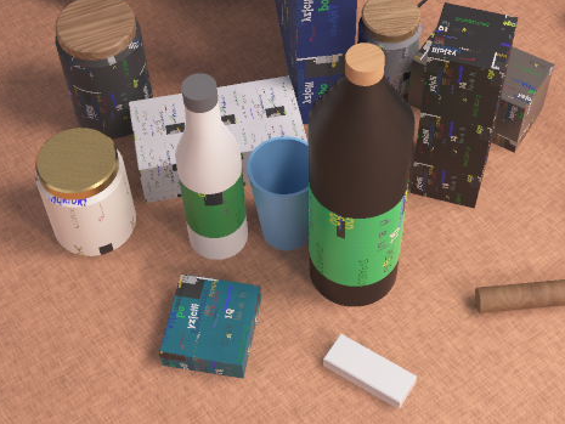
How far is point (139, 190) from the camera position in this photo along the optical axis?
1141 millimetres

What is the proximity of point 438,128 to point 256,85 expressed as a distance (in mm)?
213

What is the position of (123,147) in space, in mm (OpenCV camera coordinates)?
(-172, -70, 1173)

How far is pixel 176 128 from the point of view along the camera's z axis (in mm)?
1110

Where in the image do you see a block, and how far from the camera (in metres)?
(369,371), 1.000 metres

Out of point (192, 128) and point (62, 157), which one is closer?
point (192, 128)

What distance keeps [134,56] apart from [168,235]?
0.605 feet

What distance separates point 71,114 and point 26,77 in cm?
8.0

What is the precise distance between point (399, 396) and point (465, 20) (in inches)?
13.63

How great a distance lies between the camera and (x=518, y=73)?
1121 millimetres

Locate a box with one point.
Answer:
(210, 326)

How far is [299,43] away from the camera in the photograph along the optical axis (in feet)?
3.53

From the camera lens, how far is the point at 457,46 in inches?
37.70

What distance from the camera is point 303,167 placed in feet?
3.47

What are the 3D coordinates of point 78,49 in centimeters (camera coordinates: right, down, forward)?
(-20.1, -16.0, 106.5)

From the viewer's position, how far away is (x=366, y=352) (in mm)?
1010

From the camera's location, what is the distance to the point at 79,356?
1034mm
